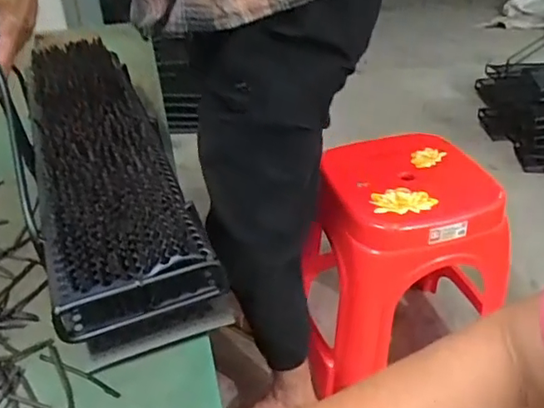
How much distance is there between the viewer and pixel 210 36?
25.71 inches

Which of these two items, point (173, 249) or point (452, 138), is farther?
point (452, 138)

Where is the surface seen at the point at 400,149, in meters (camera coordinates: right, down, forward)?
(0.256, -0.109, 1.126)

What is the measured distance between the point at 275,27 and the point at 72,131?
0.264 m

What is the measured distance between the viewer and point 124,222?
533 mm

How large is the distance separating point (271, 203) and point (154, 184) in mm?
263

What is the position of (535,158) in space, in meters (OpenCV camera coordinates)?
(0.936, -0.163, 1.993)

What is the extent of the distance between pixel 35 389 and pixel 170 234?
17.8cm

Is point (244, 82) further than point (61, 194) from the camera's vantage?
Yes

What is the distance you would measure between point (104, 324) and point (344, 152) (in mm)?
682

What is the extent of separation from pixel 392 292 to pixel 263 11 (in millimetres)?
592

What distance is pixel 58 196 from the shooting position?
1.879 ft

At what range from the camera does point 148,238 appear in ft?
1.713

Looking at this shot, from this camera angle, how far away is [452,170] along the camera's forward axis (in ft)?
3.446

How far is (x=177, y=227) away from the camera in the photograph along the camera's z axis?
53.8cm

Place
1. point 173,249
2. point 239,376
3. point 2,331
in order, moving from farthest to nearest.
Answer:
point 239,376 → point 2,331 → point 173,249

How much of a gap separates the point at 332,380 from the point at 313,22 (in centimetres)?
74.3

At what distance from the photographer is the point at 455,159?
1086 millimetres

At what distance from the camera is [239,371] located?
4.212 feet

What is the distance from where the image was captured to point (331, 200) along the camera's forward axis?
37.20 inches

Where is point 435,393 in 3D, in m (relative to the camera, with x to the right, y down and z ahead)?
(0.093, 0.108, 0.321)

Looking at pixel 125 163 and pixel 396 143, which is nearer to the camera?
pixel 125 163

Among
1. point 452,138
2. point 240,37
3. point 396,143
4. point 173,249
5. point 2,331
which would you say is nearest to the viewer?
point 173,249
